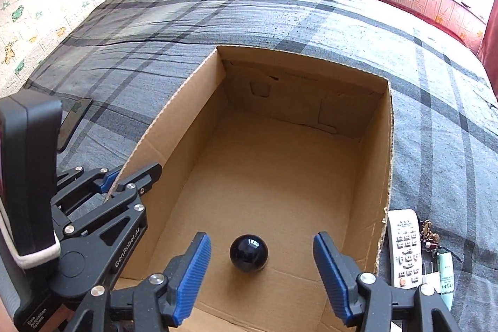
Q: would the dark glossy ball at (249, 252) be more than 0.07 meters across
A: No
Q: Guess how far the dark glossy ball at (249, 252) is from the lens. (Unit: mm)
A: Approximately 197 millimeters
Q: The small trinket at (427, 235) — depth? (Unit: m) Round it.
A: Approximately 0.22 meters
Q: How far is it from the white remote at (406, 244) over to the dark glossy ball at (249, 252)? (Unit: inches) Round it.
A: Approximately 7 inches
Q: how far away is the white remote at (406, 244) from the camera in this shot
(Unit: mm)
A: Approximately 211 millimeters
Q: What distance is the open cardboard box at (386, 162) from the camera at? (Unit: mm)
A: Approximately 160 millimeters
